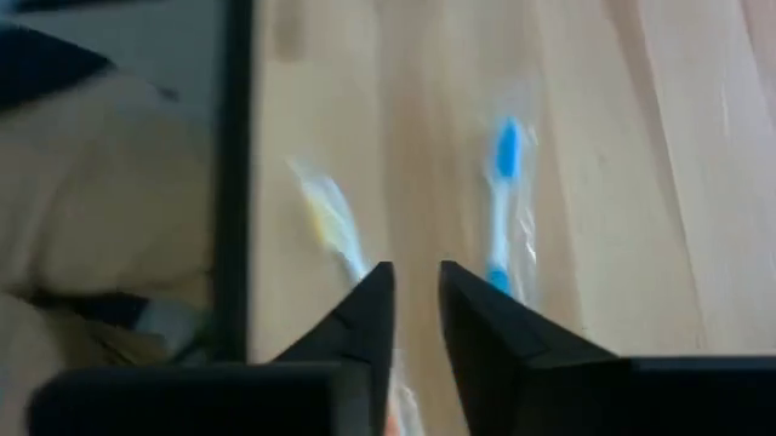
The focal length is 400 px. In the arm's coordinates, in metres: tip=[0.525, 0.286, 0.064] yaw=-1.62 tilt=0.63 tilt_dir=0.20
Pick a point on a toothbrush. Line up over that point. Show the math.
Toothbrush: at (505, 168)
Where the gripper would land: (436, 292)
Gap right in the image ≈ 0.031 m
Gap up in the image ≈ 0.053 m
Image right, in the arm's axes = (cos(yaw), sin(yaw)) = (cos(-1.62), sin(-1.62)) = (-0.049, -0.999)
Image up, in the arm's axes = (-sin(yaw), cos(yaw)) = (0.999, -0.049)
Move = gap right * image right + gap up * image up = 0.031 * (-0.049, -0.999) + 0.053 * (0.999, -0.049) = (0.051, -0.034) m
New position = tip + move = (0.525, 0.286) + (0.051, -0.034) = (0.576, 0.252) m
Distance to move = sqrt(0.051^2 + (-0.034)^2) = 0.061 m
Already lined up (within 0.02 m)? 0.061 >= 0.02, so no
